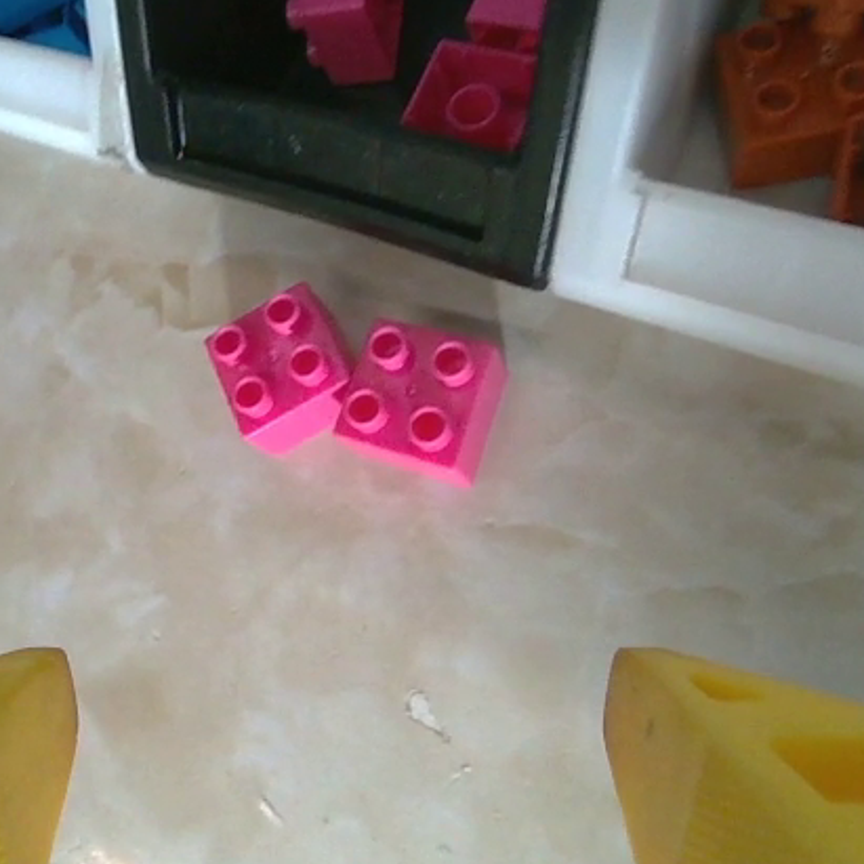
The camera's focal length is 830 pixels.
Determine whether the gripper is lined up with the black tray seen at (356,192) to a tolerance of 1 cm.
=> no
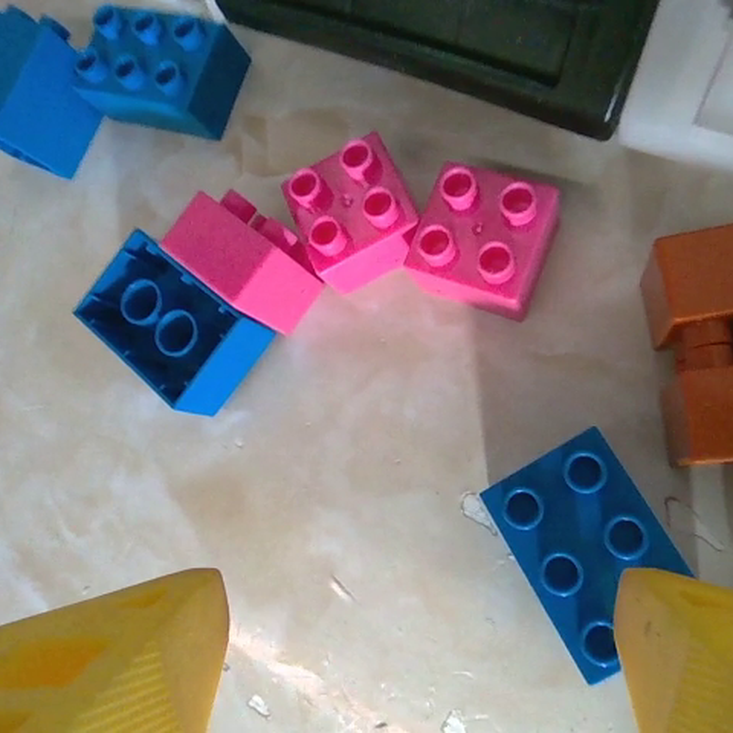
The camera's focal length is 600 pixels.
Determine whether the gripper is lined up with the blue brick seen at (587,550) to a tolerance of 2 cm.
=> no
